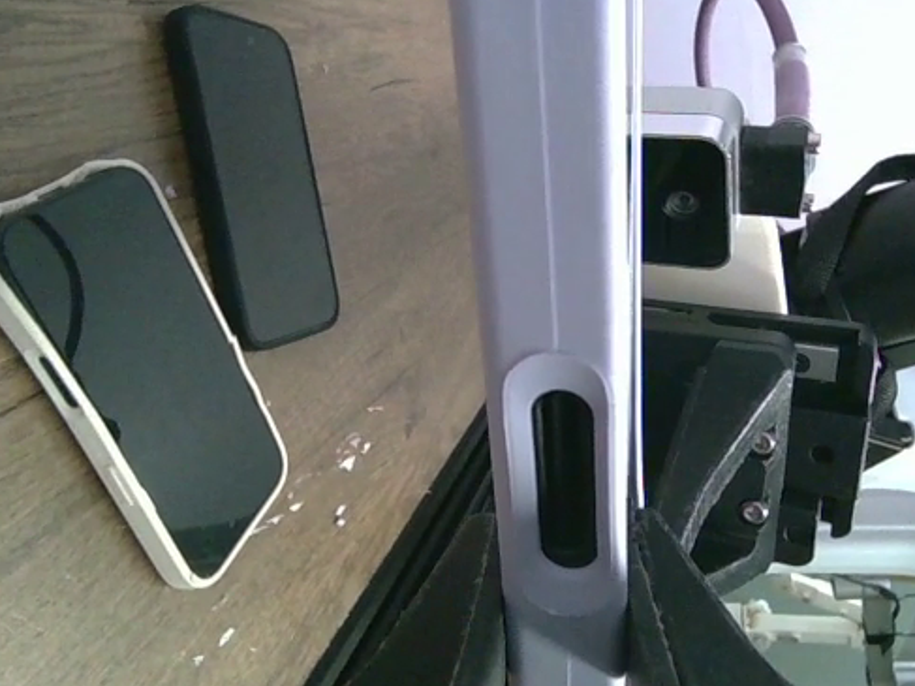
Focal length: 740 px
Question: What's the span of the phone at pixel x=81, y=265 along its longest direction? Tell me briefly.
Answer: Estimated 15.2 centimeters.

